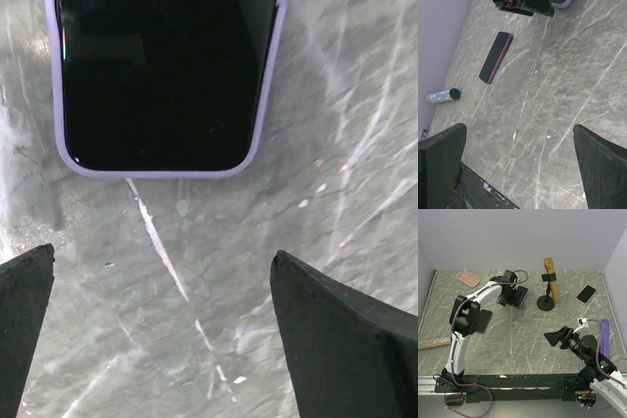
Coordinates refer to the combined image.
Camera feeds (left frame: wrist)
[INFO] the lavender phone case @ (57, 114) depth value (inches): 5
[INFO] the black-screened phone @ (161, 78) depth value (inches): 5
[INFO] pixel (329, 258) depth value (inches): 8
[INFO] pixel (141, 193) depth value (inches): 6
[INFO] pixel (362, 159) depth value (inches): 7
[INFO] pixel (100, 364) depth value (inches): 8
